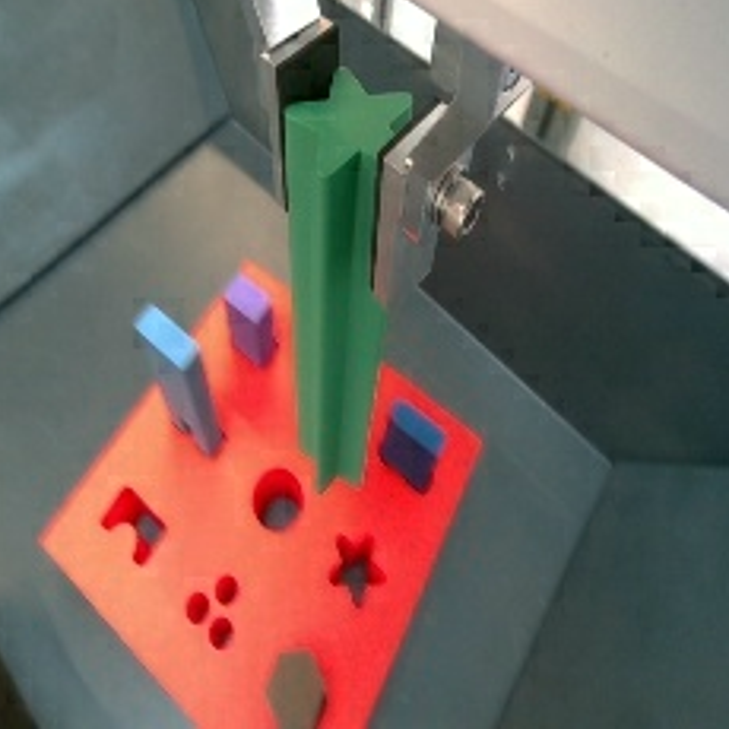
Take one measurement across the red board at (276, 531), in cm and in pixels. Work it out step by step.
Real span ≈ 23.1 cm
Opposite edges: (127, 419), (405, 629)
Span in pixels = √((405 - 127)² + (629 - 419)²) = 348 px
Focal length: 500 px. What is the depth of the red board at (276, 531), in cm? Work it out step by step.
Depth = focal length · real span / span in pixels = 500 · 23.1 / 348 = 33.2 cm
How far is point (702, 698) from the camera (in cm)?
28.2
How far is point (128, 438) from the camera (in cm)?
37.1
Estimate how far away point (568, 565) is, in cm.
39.1
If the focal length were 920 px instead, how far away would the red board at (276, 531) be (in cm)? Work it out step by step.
Depth = focal length · real span / span in pixels = 920 · 23.1 / 348 = 61.1 cm
